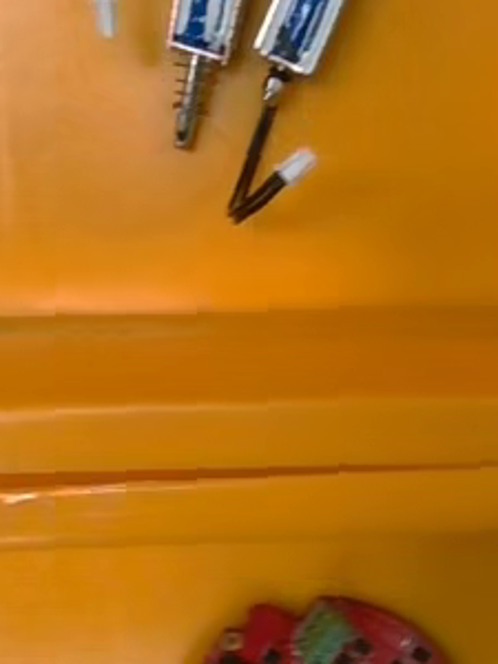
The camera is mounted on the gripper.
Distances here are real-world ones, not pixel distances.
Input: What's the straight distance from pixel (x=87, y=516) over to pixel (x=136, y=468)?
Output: 1.6 cm
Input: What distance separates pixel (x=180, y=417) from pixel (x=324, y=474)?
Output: 3.3 cm
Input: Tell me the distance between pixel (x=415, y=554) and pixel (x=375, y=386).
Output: 9.2 cm
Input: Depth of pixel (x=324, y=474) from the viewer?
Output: 18.4 cm
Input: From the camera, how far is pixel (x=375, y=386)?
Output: 18.7 cm
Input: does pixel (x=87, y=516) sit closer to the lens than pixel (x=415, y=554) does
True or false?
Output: true
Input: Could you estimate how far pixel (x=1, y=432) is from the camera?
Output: 18.3 cm
